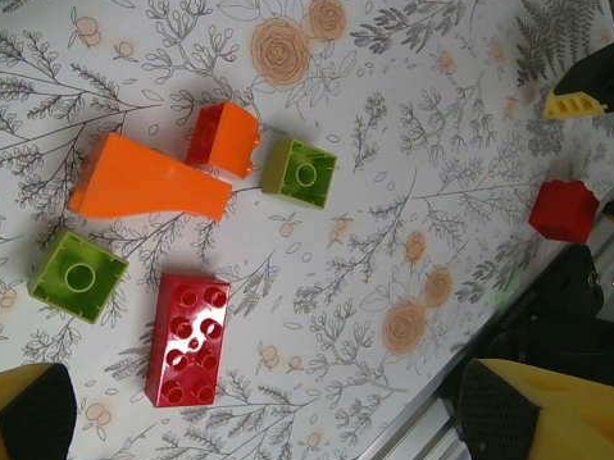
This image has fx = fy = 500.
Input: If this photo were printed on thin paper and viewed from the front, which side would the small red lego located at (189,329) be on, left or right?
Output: left
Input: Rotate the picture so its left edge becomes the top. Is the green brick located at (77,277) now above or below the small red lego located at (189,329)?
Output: above
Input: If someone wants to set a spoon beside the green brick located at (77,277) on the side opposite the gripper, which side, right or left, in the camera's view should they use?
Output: left
